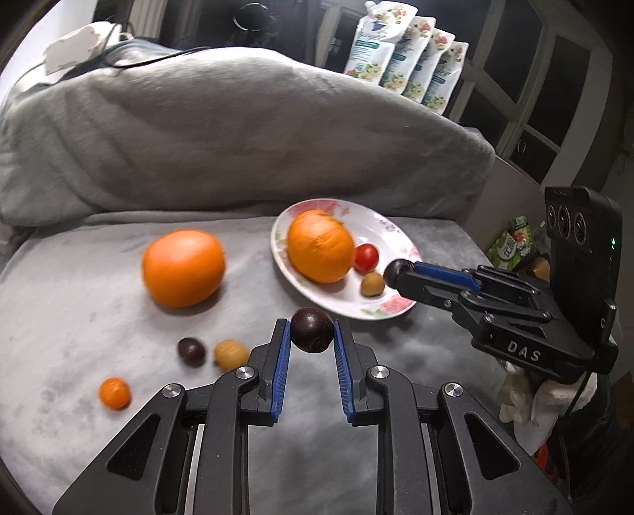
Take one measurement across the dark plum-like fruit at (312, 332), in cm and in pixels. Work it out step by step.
Physical size ~ 2.3 cm
Opposite edges: (312, 308), (312, 353)
Size in pixels = 353 - 308 = 45 px
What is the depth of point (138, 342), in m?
0.158
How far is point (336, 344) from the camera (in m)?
0.107
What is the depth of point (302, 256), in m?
0.211
